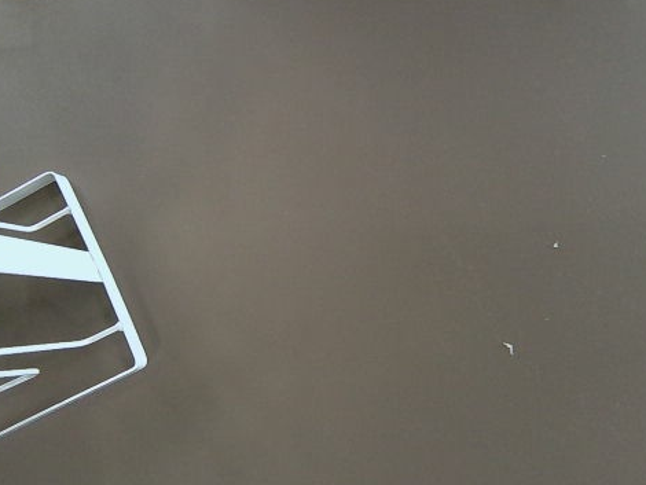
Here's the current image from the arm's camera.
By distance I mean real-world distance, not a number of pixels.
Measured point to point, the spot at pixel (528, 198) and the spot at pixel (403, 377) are 12 centimetres apart.
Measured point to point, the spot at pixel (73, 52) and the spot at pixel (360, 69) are 18 centimetres apart.
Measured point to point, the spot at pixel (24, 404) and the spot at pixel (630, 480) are 35 centimetres apart.
